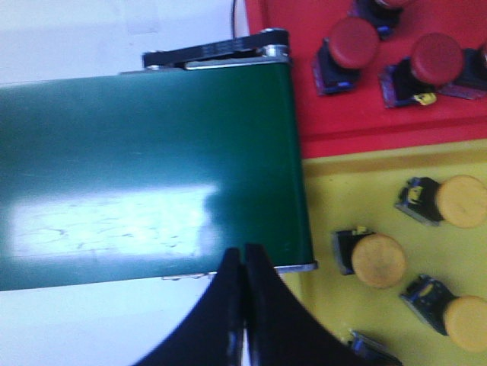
Could you tell me whether the red button @ <354, 38> would fit into a gap 1 centimeter wide? Format: JSON
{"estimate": false}
Need the closer of the red tray @ <348, 122> and the red button @ <354, 38> to the camera. Format: JSON
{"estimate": "red button"}
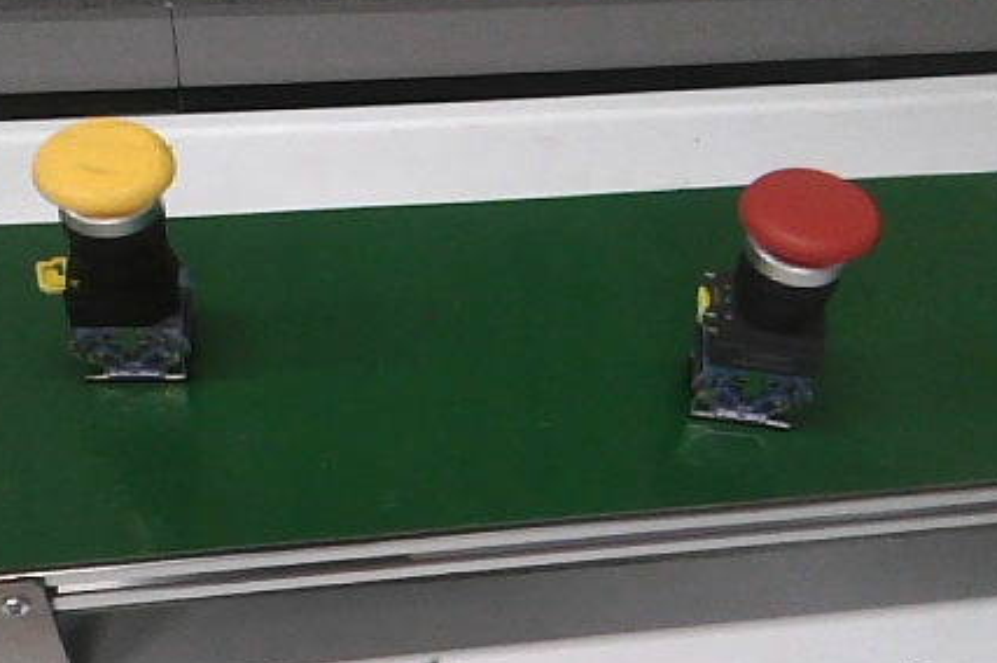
Could you tell me whether the yellow button @ <103, 169> would fit into a gap 8.7 centimeters wide? Format: JSON
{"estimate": true}
Need the closer of the yellow button @ <103, 169> and the green conveyor belt @ <421, 367> to the camera. Format: JSON
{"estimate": "yellow button"}
